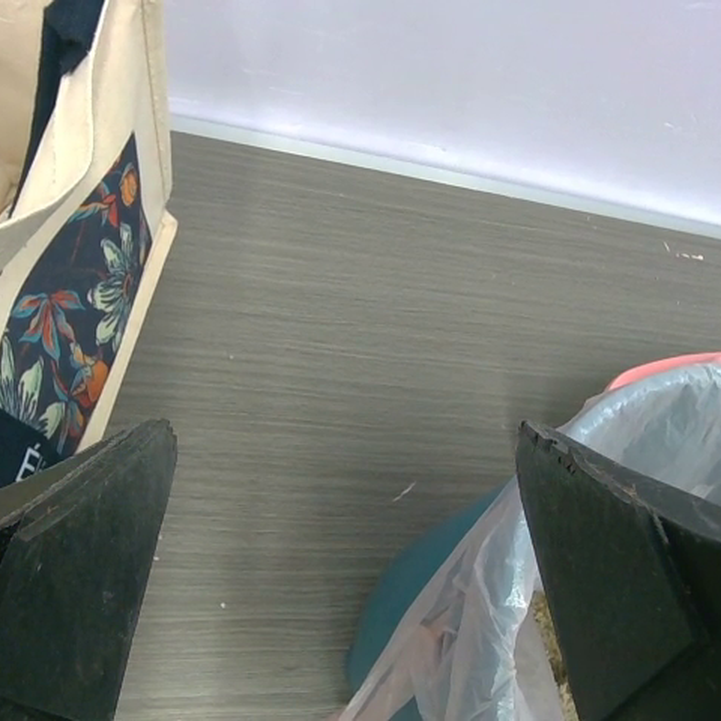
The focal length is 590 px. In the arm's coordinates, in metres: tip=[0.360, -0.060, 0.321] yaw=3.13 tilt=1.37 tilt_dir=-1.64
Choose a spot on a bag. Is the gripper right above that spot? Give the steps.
Bag: pixel (27, 229)
Spot straight below the gripper: (237, 584)
Gap right in the picture ≈ -0.109 m
Gap up in the picture ≈ 0.098 m
Picture right, in the arm's axes = (cos(yaw), sin(yaw)) = (cos(3.13), sin(3.13)) = (-1.000, 0.012)
Picture up, in the arm's axes = (-sin(yaw), cos(yaw)) = (-0.012, -1.000)
Move = gap right · picture right + gap up · picture up = -0.109 · (-1.000, 0.012) + 0.098 · (-0.012, -1.000) = (0.108, -0.099) m
Goal = tip + move = (0.360, -0.060) + (0.108, -0.099) = (0.468, -0.159) m
Distance to move = √(0.108² + (-0.099)²) = 0.147 m
Lined up (within 0.02 m)? 0.147 ≥ 0.02, so no
